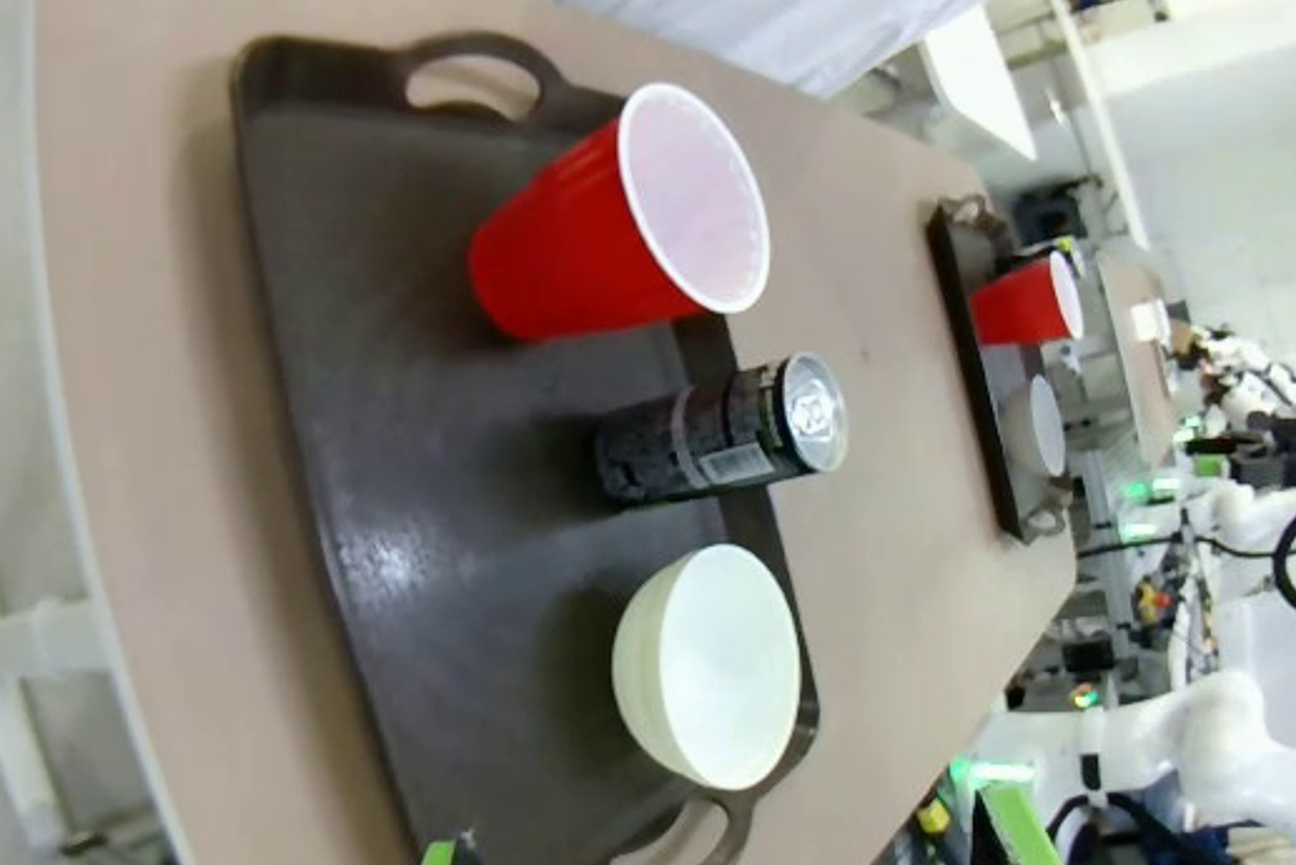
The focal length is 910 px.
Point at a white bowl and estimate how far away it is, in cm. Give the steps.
Location: (708, 648)
Edges: (705, 547), (705, 783)
Apparent span = 783 - 547 = 236 px
Actual span ≈ 10.4 cm
Distance = focal length · actual span / apparent span = 910 · 10.4 / 236 = 40.1 cm
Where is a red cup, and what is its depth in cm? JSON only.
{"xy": [642, 231], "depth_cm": 32.4}
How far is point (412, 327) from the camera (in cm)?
36.0
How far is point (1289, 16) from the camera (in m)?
2.997
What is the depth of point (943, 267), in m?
0.929
